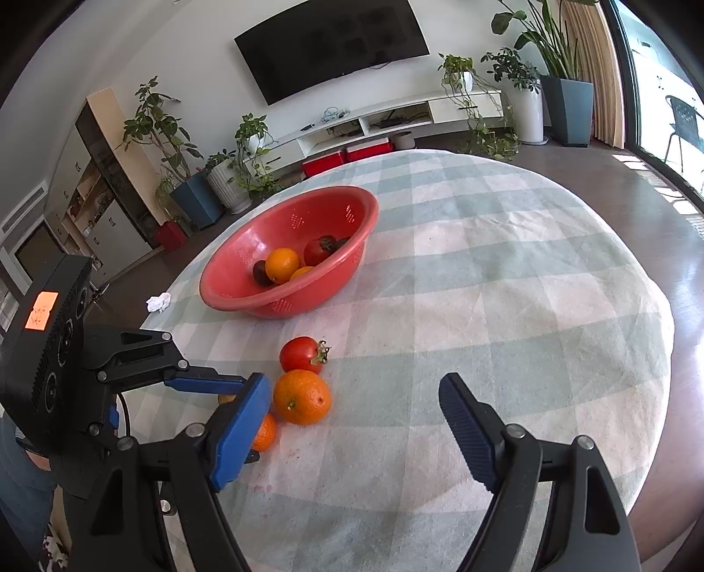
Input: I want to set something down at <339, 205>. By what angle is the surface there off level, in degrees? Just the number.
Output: 64
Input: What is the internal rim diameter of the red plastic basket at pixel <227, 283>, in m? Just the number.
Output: 0.182
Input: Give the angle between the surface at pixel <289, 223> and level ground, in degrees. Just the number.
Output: 67
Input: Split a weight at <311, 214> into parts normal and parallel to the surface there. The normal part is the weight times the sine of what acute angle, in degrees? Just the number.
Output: 26
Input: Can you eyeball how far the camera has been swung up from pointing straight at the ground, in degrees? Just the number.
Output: 51
